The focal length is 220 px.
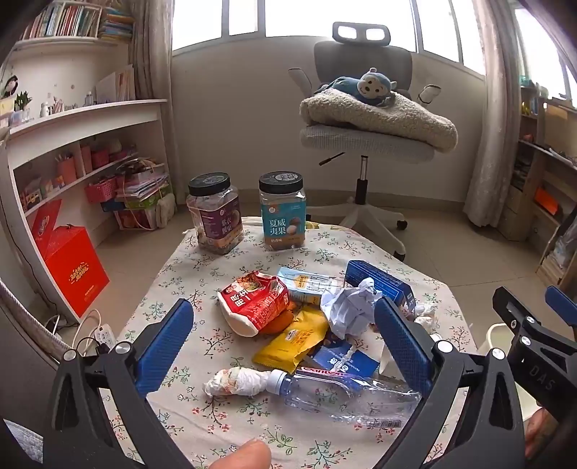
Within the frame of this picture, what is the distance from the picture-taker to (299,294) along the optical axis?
1.176ft

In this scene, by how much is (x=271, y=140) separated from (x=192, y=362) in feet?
4.001

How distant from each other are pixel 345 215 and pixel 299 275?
0.698 meters

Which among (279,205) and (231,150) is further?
(231,150)

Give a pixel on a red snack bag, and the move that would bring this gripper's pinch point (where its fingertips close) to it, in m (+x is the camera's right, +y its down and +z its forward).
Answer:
(252,307), offset (-0.041, 0.056, 0.156)

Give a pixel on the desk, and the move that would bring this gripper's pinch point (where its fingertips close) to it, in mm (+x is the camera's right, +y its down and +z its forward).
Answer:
(188, 289), offset (-190, 64, 273)

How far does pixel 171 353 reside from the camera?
8.0cm

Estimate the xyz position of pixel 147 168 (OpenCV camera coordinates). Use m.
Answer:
(-0.765, -0.395, 1.030)

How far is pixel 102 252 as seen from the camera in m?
0.981

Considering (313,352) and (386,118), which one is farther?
(386,118)

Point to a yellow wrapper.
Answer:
(292, 343)

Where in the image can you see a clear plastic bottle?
[346,397]

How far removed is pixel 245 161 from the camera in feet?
4.252

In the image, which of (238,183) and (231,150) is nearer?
(231,150)

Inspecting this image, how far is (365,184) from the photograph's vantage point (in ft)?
3.041

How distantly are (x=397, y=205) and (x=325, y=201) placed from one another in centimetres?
49.2

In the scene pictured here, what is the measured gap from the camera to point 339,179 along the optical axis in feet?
4.323

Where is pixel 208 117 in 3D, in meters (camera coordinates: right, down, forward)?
(-0.456, -0.736, 1.145)

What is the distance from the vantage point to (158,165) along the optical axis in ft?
3.659

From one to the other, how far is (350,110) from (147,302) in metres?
0.746

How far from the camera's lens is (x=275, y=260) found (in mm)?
470
